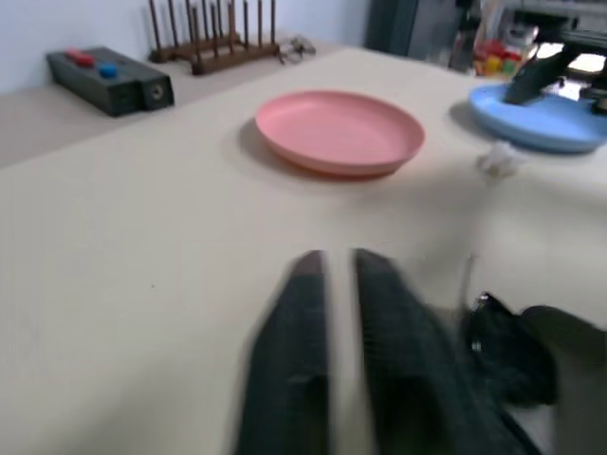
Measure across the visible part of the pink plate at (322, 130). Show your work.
Physical span ≈ 17.9 cm
Edges: (256, 122), (422, 143)
Apparent span = √((422 − 256)² + (143 − 122)²) = 167 px
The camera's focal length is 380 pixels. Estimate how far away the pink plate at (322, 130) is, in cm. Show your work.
Distance from the camera = focal length × physical span ÷ apparent span = 380 × 17.9 ÷ 167 = 40.7 cm
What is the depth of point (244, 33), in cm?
71.9
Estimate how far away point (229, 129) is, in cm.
43.8
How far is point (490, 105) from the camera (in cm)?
55.0
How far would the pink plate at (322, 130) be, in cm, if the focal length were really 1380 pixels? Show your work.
Distance from the camera = focal length × physical span ÷ apparent span = 1380 × 17.9 ÷ 167 = 147.9 cm
